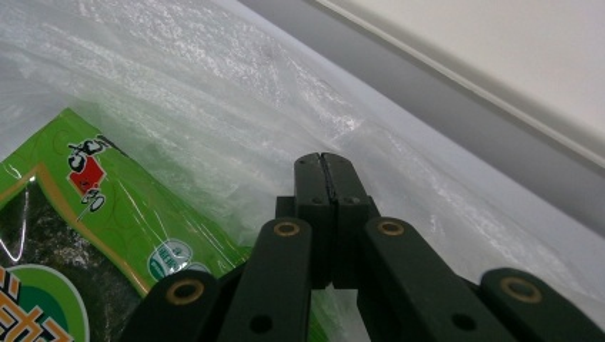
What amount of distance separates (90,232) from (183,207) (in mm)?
28

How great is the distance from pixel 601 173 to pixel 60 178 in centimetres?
18.1

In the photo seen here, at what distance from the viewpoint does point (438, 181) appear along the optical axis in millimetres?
112

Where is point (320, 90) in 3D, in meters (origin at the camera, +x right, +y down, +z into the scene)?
(0.008, -0.034, 0.132)

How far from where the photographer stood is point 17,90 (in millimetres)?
146

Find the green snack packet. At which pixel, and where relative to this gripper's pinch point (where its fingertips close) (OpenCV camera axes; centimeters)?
(64, 214), offset (-8.4, 0.7, -1.5)

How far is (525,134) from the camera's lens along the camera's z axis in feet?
0.371

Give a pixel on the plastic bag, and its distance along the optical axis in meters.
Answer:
[214, 91], 0.138 meters

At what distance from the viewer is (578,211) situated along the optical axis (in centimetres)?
10.2

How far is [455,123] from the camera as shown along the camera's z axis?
118 millimetres

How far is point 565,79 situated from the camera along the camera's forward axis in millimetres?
121

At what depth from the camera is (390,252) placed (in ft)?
0.207

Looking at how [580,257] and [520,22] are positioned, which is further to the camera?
[520,22]

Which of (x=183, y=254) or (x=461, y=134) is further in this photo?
(x=461, y=134)

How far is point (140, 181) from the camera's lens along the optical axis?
0.328 feet

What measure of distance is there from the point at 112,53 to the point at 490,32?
17.7 cm

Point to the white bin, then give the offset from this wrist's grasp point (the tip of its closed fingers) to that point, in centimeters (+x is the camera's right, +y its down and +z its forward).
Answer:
(500, 49), offset (7.5, -5.8, 1.7)

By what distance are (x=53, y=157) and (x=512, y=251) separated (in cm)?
15.5

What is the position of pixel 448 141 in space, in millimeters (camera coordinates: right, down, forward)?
(55, -11, 116)

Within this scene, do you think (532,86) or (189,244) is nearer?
(189,244)
